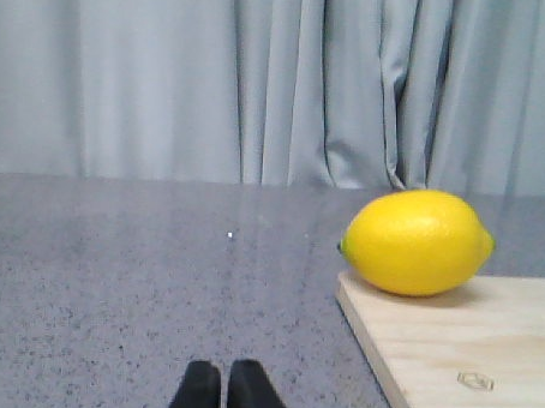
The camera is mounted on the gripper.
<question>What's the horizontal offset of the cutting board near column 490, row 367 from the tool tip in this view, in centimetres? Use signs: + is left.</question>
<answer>-14.0</answer>
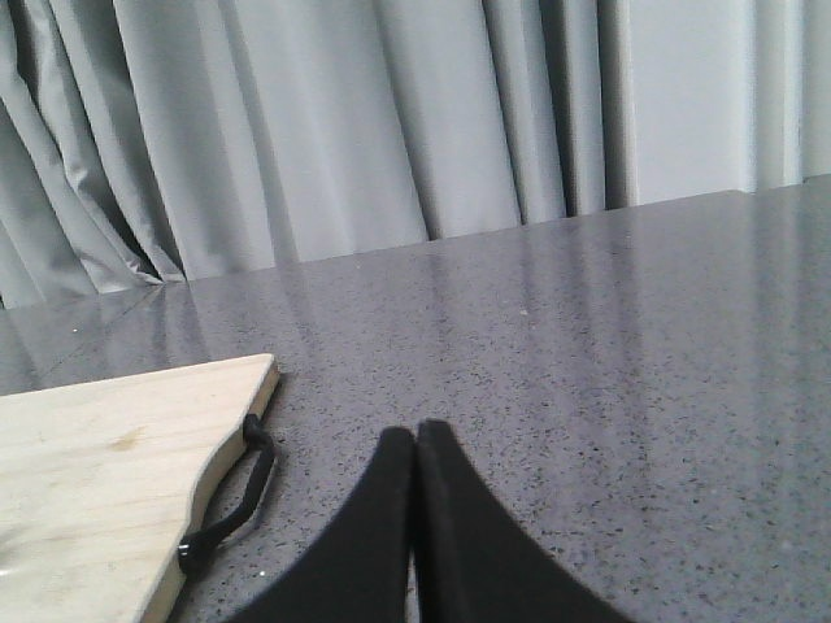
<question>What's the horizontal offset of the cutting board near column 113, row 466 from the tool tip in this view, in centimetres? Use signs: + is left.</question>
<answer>15.4</answer>
